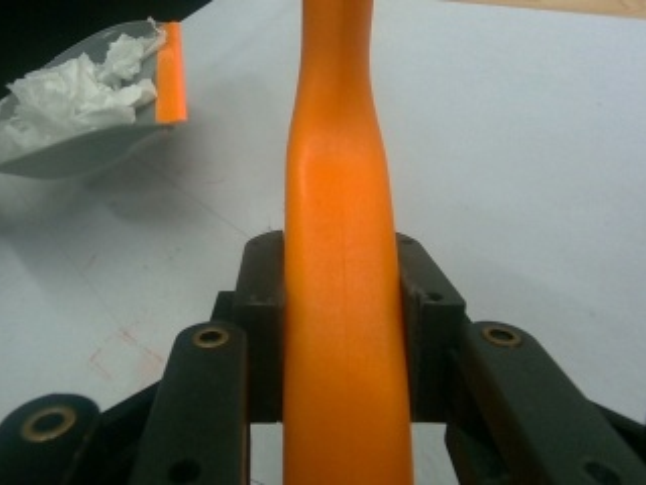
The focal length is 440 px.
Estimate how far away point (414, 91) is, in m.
0.32
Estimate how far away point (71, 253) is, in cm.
31.4
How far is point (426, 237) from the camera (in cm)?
23.7
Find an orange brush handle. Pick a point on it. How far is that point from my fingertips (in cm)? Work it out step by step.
Where the fingertips would meet: pixel (324, 275), depth ~ 11.2 cm
Orange brush handle: pixel (346, 413), depth ~ 7.5 cm
Ahead = object depth - fingertip depth = 7.5 - 11.2 = -3.7 cm
Right of the fingertips ~ 0.1 cm
Down from the fingertips ~ 2.1 cm
Total distance = sqrt(ahead**2 + right**2 + down**2) = sqrt((-3.7)**2 + 0.1**2 + 2.1**2) = 4.3 cm
